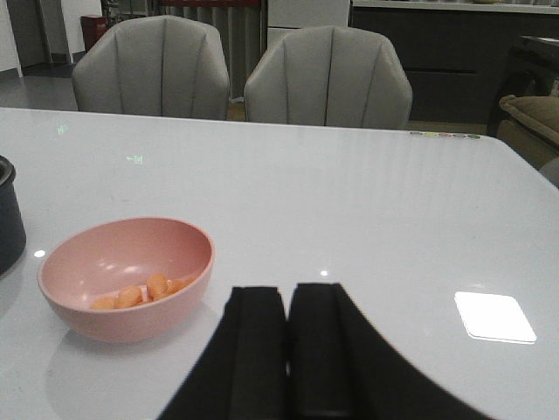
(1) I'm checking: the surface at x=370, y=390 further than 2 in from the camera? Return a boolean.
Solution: true
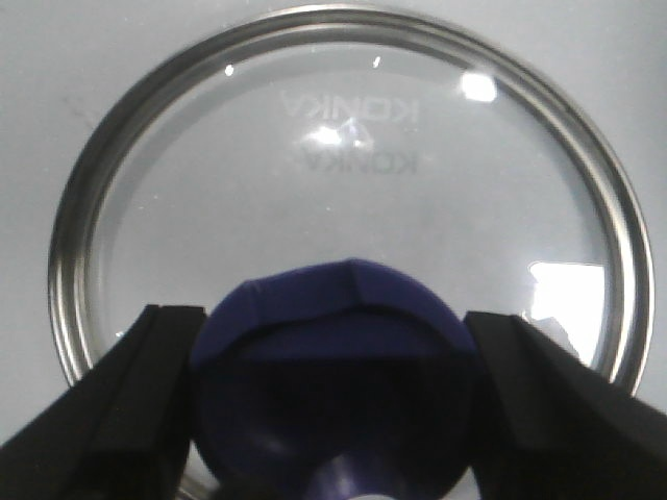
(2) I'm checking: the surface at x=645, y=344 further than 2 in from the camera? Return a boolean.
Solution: true
